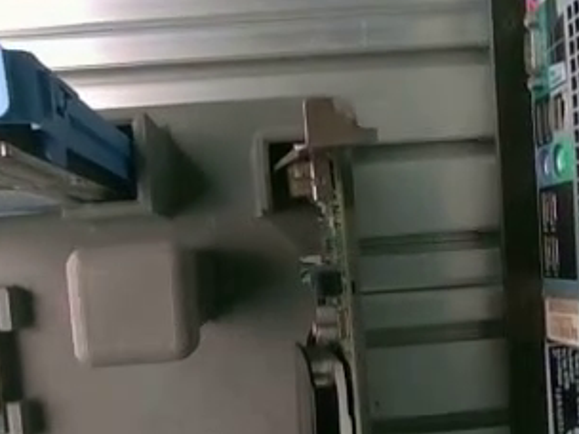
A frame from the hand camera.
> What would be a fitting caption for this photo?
A circuit board with a metal end bracket stands on edge over a grey surface with raised holders.
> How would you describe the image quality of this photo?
The photo is somewhat soft and low in resolution, with muted colours and fine details blurred.
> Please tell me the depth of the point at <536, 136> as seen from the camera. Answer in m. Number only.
0.304
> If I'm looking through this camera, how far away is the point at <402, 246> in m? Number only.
0.324
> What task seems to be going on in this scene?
Computer parts appear to be getting handled or assembled, perhaps by moving a circuit card to or from a holder.
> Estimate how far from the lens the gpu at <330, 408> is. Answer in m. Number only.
0.240
